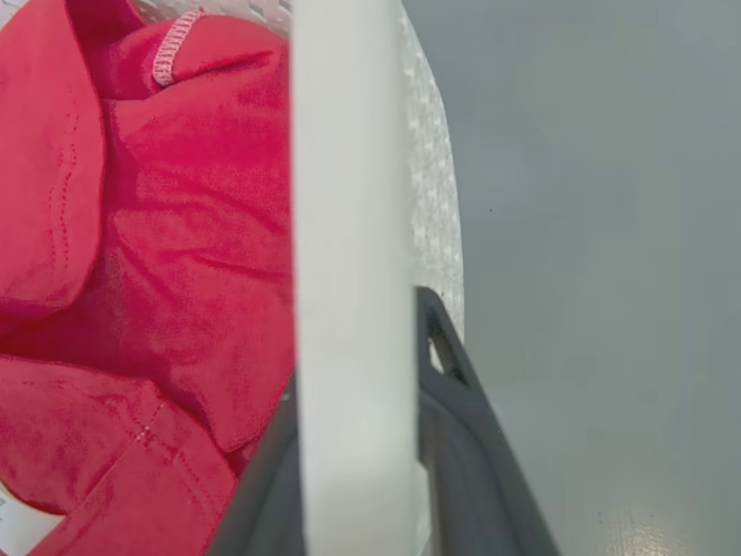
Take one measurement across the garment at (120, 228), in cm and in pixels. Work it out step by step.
Physical size ≈ 15.7 cm
Endpoints: (18, 497), (202, 16)
Size in the image = √((202 − 18)² + (497 − 16)²) = 515 px
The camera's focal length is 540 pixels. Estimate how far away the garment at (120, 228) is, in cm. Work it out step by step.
Distance from the camera = focal length × physical size / size in the image = 540 × 15.7 / 515 = 16.5 cm
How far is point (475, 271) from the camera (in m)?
0.196
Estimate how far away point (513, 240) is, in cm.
19.2
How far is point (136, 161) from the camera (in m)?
0.168
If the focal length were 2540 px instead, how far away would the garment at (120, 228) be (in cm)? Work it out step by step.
Distance from the camera = focal length × physical size / size in the image = 2540 × 15.7 / 515 = 77.4 cm
